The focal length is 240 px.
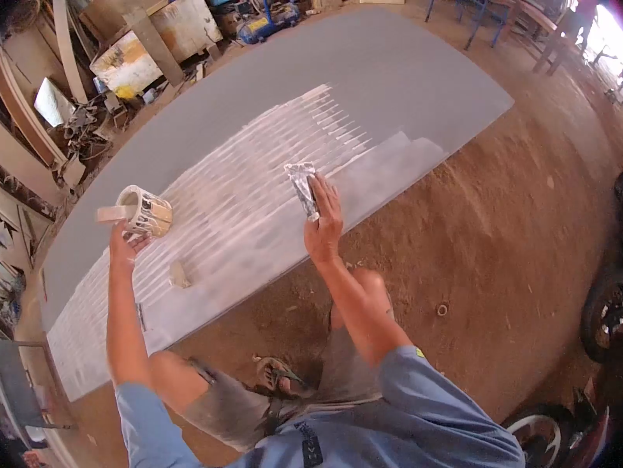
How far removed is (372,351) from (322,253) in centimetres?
19.6

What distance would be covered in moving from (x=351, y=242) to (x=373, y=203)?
12.04 inches

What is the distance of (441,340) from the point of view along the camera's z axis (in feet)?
2.352

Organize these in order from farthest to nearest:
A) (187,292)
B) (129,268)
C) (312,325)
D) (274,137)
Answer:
(312,325)
(274,137)
(187,292)
(129,268)

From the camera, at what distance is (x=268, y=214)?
0.525 meters

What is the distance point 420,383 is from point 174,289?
551mm

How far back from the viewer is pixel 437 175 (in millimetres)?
811

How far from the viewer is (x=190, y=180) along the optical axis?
57.1 cm

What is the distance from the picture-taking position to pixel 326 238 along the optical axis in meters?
0.431

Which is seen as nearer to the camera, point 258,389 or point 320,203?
point 320,203

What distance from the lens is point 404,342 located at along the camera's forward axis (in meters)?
0.345

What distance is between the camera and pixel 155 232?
50.1cm

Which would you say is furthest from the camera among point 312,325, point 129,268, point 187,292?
point 312,325

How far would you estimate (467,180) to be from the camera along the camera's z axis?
0.804 m

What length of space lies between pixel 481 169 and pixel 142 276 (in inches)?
50.85

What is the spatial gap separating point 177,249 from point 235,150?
29.3 cm

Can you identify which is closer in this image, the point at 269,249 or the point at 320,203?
the point at 320,203

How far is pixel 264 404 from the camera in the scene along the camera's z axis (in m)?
0.460

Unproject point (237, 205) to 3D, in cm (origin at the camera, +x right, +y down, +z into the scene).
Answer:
(-17.2, -6.7, 54.0)

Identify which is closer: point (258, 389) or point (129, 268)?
point (129, 268)

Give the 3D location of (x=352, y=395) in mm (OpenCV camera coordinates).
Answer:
(91, 356, 434)

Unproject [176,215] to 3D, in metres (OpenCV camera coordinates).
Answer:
(-0.356, -0.047, 0.561)

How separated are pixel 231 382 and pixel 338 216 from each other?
47.6cm
